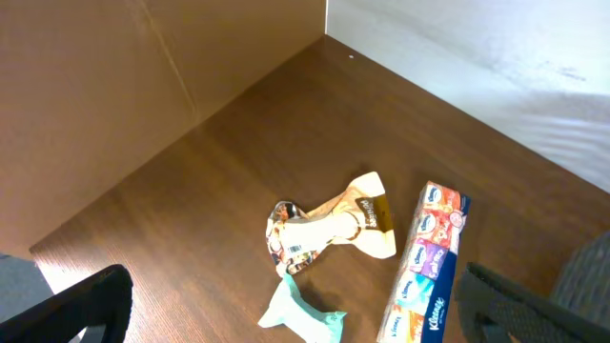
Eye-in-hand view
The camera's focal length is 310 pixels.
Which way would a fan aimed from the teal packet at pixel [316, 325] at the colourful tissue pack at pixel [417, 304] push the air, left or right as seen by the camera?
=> Right.
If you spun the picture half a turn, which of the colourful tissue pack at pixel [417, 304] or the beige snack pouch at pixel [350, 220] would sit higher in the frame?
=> The colourful tissue pack.
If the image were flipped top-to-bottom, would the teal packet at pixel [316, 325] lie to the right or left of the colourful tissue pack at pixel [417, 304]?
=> Left.
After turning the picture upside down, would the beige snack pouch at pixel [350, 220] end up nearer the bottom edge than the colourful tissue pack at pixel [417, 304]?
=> Yes.
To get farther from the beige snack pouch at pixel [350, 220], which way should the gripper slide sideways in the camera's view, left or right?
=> Left.
